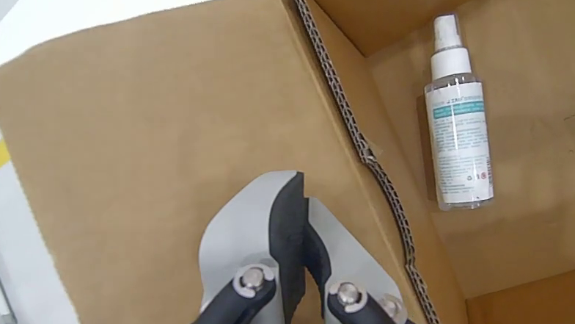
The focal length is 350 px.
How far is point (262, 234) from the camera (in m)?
0.10
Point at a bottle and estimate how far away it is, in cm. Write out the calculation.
Location: (453, 95)
Edge pixels: (445, 15), (466, 208)
Size in pixels = √((466 - 445)² + (208 - 15)²) = 194 px
Actual size ≈ 13.9 cm
Distance = focal length · actual size / size in pixels = 350 · 13.9 / 194 = 25.1 cm
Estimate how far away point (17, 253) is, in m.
1.50
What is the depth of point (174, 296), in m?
0.16
